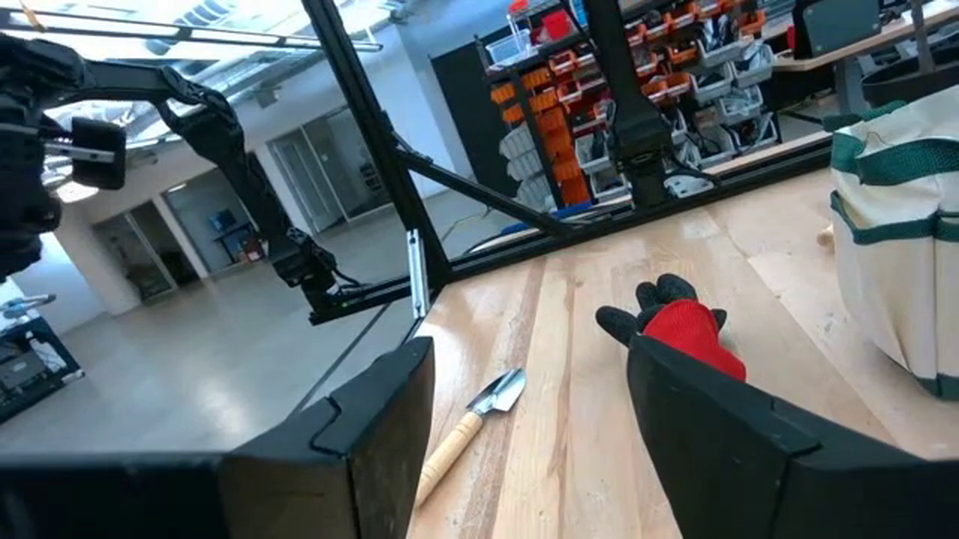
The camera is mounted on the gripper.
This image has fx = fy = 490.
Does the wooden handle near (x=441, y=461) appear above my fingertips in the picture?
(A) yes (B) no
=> (B)
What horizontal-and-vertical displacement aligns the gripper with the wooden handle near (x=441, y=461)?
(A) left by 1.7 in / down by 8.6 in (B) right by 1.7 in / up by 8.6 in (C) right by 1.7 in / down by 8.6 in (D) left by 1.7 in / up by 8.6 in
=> (A)
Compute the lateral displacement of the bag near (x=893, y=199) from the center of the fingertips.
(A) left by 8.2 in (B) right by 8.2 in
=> (B)
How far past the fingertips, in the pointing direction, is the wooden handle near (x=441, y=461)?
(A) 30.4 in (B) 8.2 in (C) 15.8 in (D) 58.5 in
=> (B)
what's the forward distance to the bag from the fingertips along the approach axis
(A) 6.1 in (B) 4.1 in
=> (A)
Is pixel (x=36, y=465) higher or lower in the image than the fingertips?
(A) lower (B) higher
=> (A)
